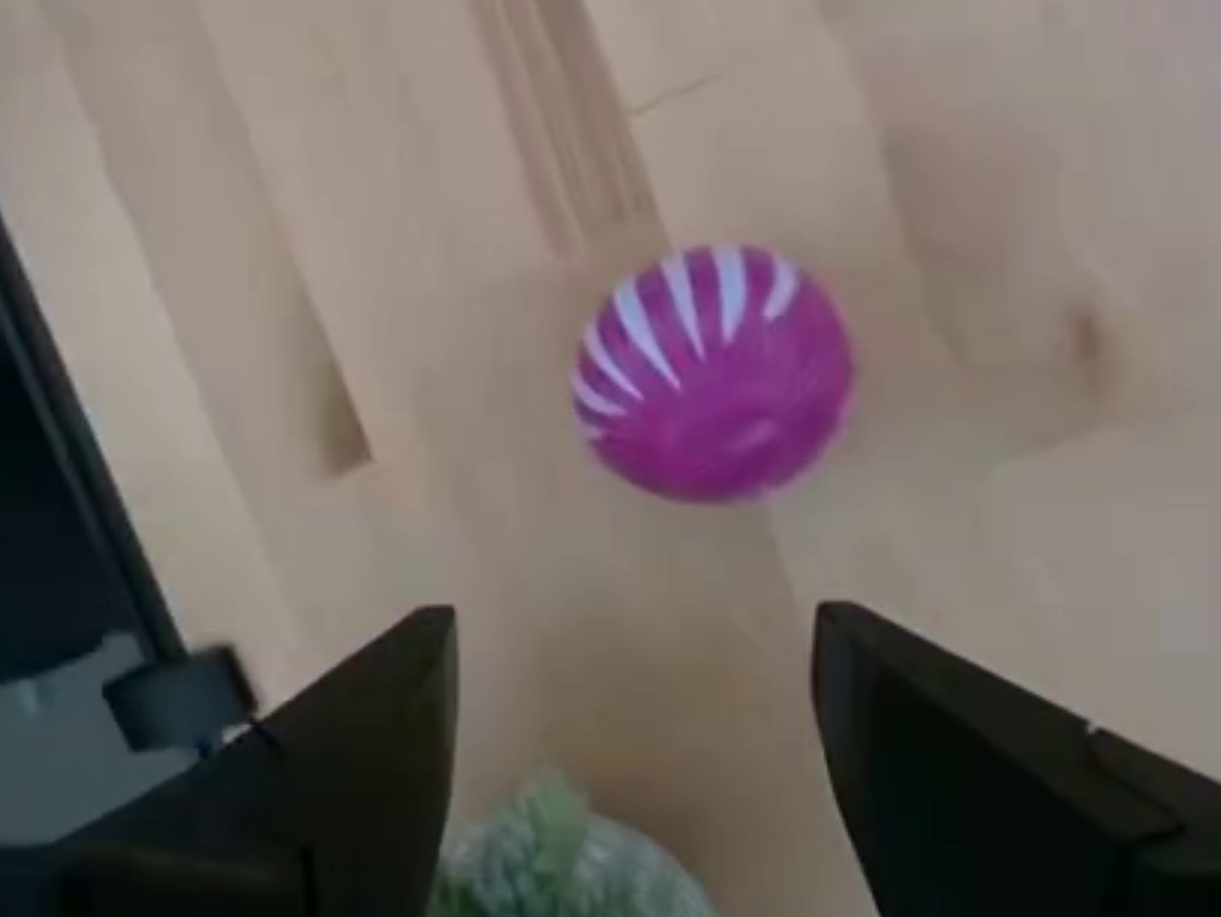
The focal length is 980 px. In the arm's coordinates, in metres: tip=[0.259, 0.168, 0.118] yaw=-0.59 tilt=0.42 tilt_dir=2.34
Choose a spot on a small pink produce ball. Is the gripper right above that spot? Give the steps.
Small pink produce ball: pixel (711, 380)
Where the gripper would land: (775, 467)
Error right in the image ≈ -0.010 m
Error up in the image ≈ 0.017 m
Image right, in the arm's axes = (cos(yaw), sin(yaw)) = (cos(-0.59), sin(-0.59)) = (0.831, -0.556)
Image up, in the arm's axes = (-sin(yaw), cos(yaw)) = (0.556, 0.831)
Move = error right × image right + error up × image up = -0.010 × (0.831, -0.556) + 0.017 × (0.556, 0.831) = (0.001, 0.020) m
Goal = tip + move = (0.259, 0.168) + (0.001, 0.020) = (0.260, 0.188) m
Distance to move = √(0.001² + 0.020²) = 0.02002 m
Lined up (within 0.02 m)? 0.02002 ≥ 0.02, so no
